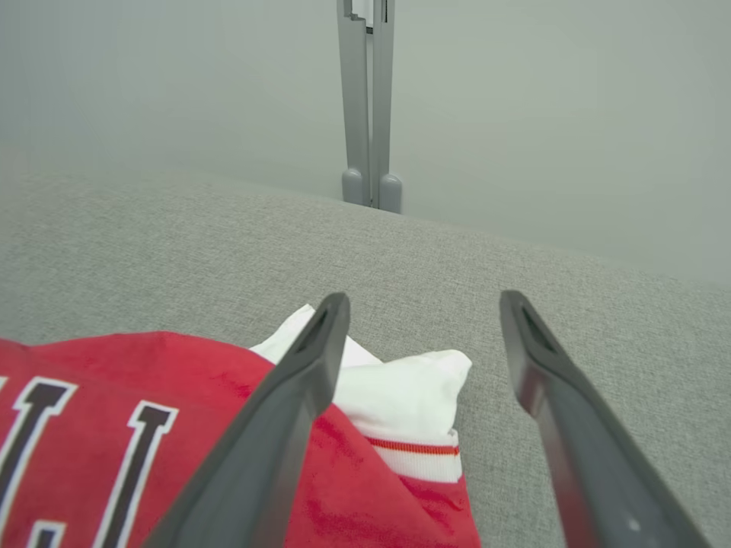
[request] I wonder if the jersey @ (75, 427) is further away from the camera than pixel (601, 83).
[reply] No
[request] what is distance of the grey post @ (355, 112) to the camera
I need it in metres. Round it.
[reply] 0.61m
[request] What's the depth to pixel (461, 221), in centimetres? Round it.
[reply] 66cm
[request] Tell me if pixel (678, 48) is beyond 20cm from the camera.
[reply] Yes
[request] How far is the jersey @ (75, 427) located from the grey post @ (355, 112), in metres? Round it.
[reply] 0.58m
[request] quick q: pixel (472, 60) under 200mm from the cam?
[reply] No
